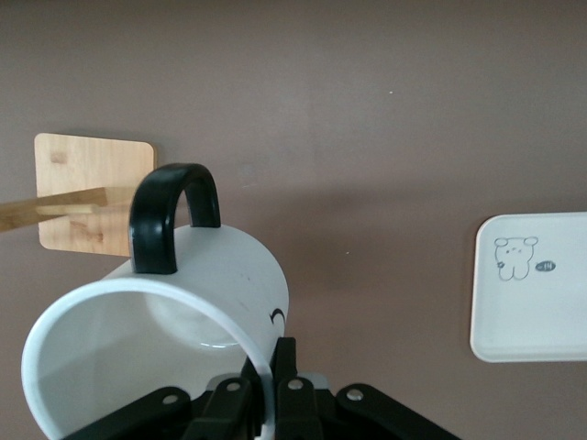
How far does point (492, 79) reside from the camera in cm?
45.0

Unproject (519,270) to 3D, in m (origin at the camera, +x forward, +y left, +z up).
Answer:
(0.496, -0.314, -0.066)

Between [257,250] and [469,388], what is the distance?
0.51m

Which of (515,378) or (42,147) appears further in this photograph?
(515,378)

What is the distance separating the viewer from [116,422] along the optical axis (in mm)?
99

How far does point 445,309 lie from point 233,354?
0.39 meters

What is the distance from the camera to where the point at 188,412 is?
4.28 inches

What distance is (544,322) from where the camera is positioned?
20.07 inches

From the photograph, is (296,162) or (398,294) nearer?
(296,162)

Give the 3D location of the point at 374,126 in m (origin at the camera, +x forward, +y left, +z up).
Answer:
(0.464, -0.102, 0.129)

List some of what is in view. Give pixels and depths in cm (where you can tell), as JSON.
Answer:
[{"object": "slanted peg", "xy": [55, 206], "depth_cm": 35.5}, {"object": "white cup", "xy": [183, 312]}]

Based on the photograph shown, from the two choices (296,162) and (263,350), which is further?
(296,162)

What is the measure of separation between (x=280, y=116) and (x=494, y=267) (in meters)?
0.36

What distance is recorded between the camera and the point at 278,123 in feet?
1.53

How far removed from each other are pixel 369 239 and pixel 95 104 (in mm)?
410

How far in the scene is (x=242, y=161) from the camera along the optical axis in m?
0.48

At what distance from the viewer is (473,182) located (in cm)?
47.5

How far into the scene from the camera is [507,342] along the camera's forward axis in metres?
0.52
